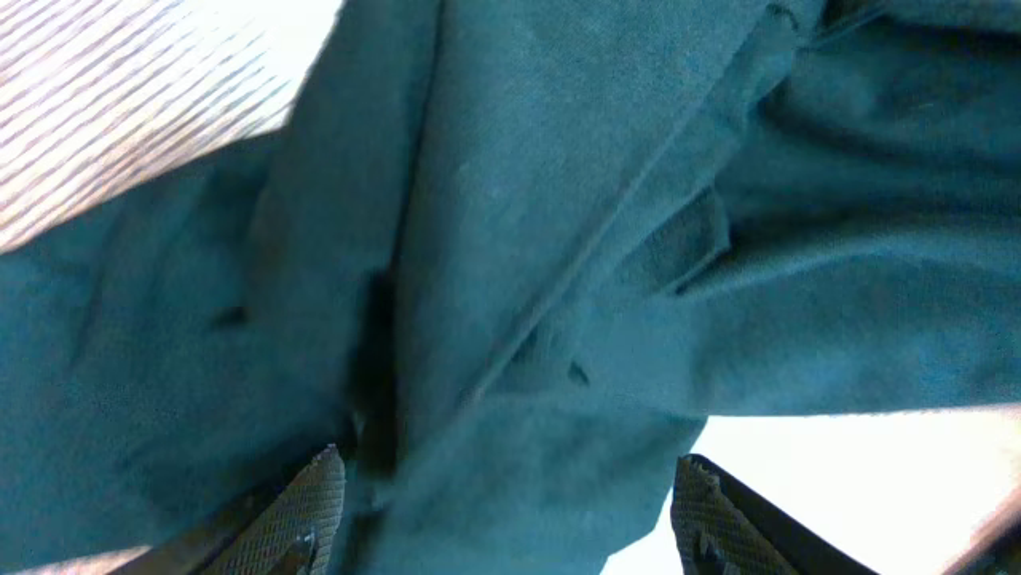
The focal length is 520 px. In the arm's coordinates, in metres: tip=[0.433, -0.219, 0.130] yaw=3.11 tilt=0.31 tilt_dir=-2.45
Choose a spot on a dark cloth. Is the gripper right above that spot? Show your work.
Dark cloth: at (664, 288)
Spot straight below the gripper: (462, 359)
Gap right in the picture ~ 0.066 m
Gap up in the picture ~ 0.016 m
Picture right, in the arm's axes = (cos(yaw), sin(yaw)) = (cos(3.11), sin(3.11)) = (-1.000, 0.032)
Picture up, in the arm's axes = (-sin(yaw), cos(yaw)) = (-0.032, -1.000)
Move = gap right * picture right + gap up * picture up = 0.066 * (-1.000, 0.032) + 0.016 * (-0.032, -1.000) = (-0.067, -0.014) m
New position = tip + move = (0.433, -0.219) + (-0.067, -0.014) = (0.366, -0.233) m
Length of the move = sqrt((-0.067)**2 + (-0.014)**2) = 0.068 m
Lined up (within 0.02 m)? 0.068 >= 0.02, so no
